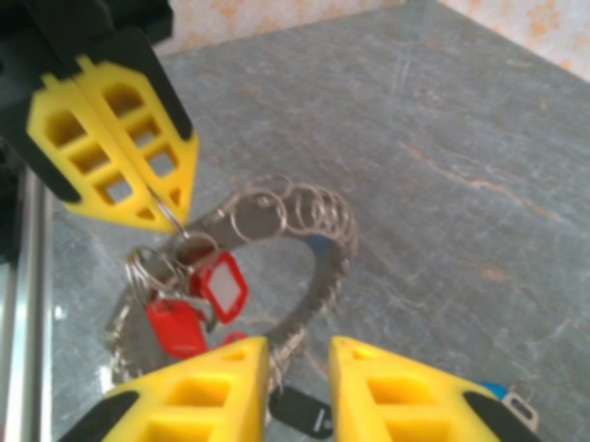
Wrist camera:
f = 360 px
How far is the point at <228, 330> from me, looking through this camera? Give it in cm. 29
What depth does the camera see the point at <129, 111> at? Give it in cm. 13
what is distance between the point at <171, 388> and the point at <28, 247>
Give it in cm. 36
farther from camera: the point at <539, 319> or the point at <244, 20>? point at <244, 20>
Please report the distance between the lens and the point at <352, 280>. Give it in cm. 31
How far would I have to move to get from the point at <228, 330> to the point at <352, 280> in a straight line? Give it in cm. 11
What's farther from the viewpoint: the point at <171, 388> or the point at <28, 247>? point at <28, 247>
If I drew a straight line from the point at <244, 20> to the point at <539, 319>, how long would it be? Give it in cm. 66
